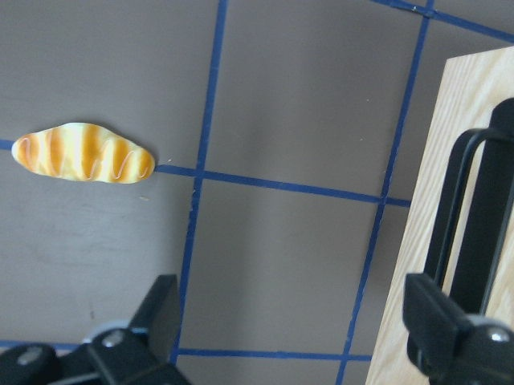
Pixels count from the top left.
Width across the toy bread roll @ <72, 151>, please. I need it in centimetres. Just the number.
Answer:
5.8
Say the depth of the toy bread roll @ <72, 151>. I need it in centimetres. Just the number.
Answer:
36.9
